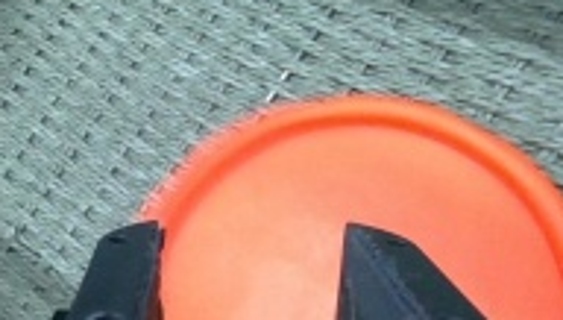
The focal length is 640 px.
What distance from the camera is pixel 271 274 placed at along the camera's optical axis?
0.22 meters

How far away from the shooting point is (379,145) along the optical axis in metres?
0.23

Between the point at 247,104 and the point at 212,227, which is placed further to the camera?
the point at 247,104

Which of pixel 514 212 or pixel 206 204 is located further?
pixel 206 204

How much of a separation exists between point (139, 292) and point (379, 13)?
0.692ft

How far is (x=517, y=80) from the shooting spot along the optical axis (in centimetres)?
24.1

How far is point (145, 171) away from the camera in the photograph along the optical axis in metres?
0.27

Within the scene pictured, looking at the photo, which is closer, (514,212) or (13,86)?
(514,212)

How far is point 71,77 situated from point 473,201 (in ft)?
0.64

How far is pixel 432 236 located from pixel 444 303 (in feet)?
0.43

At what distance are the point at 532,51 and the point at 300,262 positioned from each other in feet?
0.36

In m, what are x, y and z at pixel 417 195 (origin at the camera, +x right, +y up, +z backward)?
(0.043, -0.012, -0.215)

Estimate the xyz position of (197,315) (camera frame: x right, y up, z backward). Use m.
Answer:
(-0.029, -0.053, -0.214)

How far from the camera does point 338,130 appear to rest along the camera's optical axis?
23.1 cm

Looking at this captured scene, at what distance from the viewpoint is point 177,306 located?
0.22 metres

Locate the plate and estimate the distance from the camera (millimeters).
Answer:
[256, 183], 231 millimeters

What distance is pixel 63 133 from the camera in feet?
0.96

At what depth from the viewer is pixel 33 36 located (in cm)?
32.2
